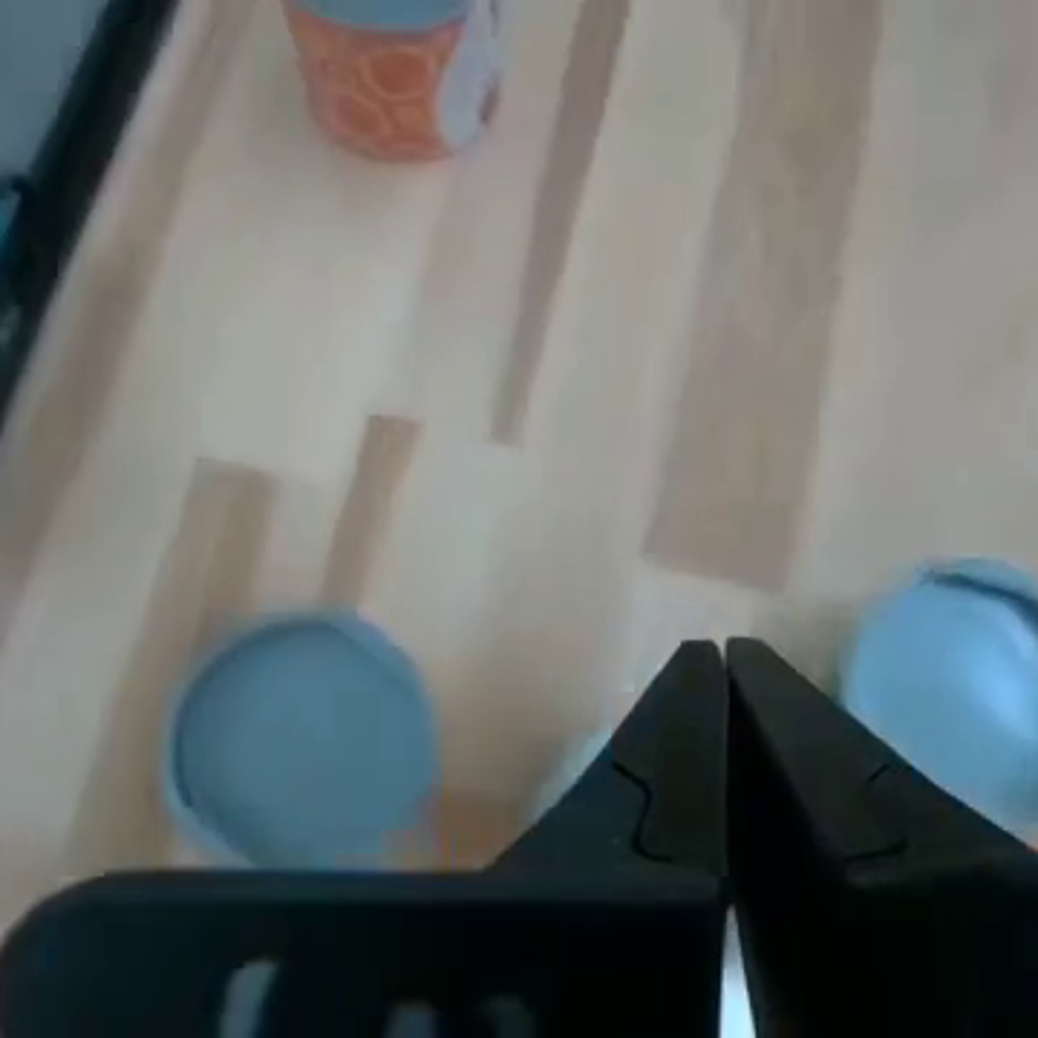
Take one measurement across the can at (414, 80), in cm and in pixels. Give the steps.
Physical size ≈ 5.7 cm
Edge pixels: (307, 80), (497, 80)
Apparent size = 497 - 307 = 190 px
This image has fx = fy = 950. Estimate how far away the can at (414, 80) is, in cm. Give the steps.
Depth = focal length * physical size / apparent size = 950 * 5.7 / 190 = 28.5 cm
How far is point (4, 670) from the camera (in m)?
0.25
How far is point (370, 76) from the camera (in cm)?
27.0
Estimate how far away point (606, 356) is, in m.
0.29
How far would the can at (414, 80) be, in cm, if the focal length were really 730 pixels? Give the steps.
Depth = focal length * physical size / apparent size = 730 * 5.7 / 190 = 21.9 cm
